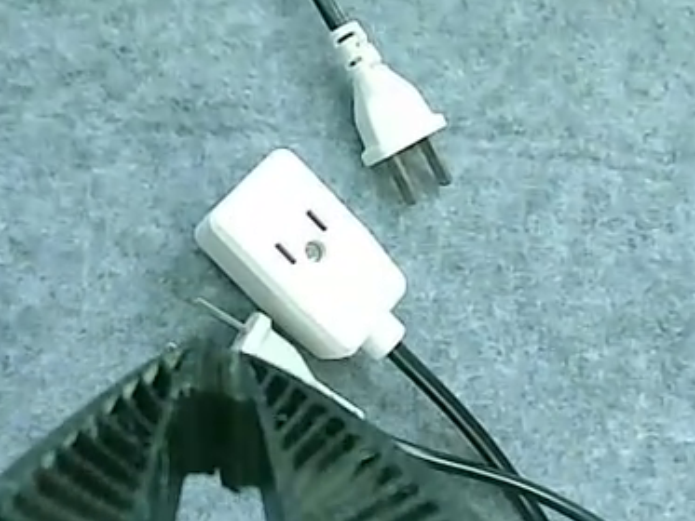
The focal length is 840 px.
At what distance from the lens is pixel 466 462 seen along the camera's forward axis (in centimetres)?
22.3

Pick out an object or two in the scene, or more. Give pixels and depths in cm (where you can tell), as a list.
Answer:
- thin white plug [291,358]
- white single outlet socket [300,250]: 20.5 cm

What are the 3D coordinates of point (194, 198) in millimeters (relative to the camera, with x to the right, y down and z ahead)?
(-40, -16, 219)

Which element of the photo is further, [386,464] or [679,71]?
[679,71]

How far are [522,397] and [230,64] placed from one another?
12.4 cm

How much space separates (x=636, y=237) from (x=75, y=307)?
0.167 m

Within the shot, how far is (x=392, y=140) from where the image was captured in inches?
9.02

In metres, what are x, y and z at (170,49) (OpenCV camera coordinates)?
(-0.049, -0.058, 0.226)

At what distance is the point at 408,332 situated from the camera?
23.3cm

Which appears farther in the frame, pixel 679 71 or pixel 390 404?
pixel 679 71

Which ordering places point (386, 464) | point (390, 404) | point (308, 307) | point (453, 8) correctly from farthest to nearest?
point (453, 8) > point (390, 404) > point (308, 307) > point (386, 464)

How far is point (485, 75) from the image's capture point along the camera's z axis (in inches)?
10.22

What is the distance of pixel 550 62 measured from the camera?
0.882 feet

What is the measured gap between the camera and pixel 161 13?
0.227 metres

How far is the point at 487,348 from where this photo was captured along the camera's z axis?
0.239 m

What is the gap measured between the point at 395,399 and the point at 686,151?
13.1 centimetres

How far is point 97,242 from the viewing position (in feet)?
0.682

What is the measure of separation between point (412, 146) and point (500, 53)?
0.170 ft
